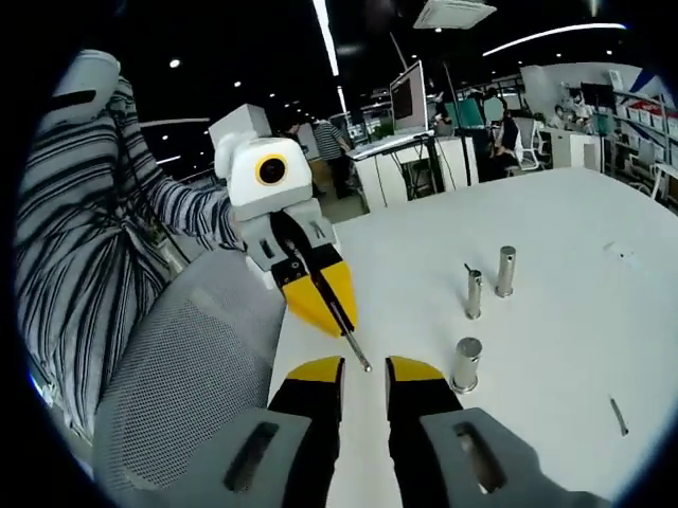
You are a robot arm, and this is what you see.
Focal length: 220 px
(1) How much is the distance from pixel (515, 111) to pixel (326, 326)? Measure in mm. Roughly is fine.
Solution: 5718 mm
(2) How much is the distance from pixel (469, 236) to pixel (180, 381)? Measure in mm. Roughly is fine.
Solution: 499 mm
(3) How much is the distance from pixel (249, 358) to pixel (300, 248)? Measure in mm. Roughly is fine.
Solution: 199 mm
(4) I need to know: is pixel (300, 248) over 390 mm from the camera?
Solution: nope
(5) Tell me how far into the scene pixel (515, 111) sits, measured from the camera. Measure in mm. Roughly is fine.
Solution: 3127 mm
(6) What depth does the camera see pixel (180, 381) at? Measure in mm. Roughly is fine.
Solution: 173 mm
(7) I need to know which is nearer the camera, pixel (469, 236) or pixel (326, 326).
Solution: pixel (326, 326)
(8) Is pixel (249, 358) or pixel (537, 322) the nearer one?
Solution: pixel (537, 322)
